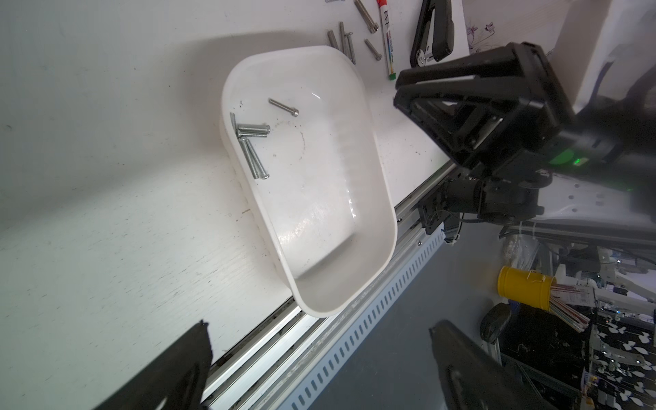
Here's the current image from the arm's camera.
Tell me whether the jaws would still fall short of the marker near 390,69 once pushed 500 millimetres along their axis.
nope
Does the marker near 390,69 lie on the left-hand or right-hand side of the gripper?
right
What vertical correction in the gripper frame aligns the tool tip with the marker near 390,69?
101 millimetres up
